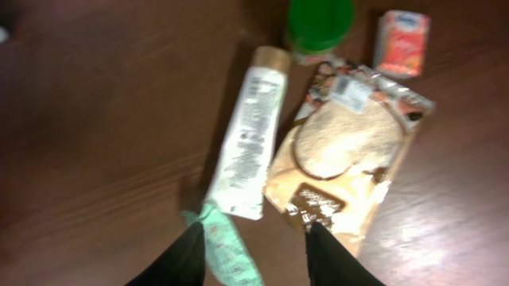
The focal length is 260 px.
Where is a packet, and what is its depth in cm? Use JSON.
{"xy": [361, 114], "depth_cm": 33.1}
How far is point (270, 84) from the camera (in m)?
0.306
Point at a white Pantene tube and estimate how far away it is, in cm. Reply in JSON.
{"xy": [237, 183], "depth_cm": 32.2}
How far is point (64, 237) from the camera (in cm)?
36.7
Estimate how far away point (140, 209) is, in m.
0.362
